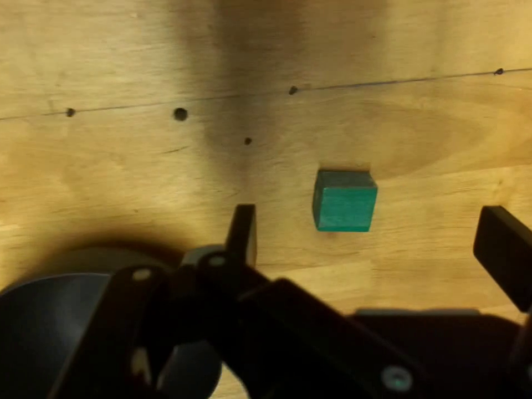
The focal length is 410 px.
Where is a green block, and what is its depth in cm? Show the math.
Pixel: (346, 187)
Edges: (343, 231), (345, 171)
Span in the image = sqrt((345 - 343)^2 + (231 - 171)^2) = 60 px
True span ≈ 4.5 cm
Distance = focal length * true span / span in the image = 410 * 4.5 / 60 = 30.8 cm
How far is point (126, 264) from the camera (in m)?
0.288
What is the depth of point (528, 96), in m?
0.299
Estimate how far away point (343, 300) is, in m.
0.365
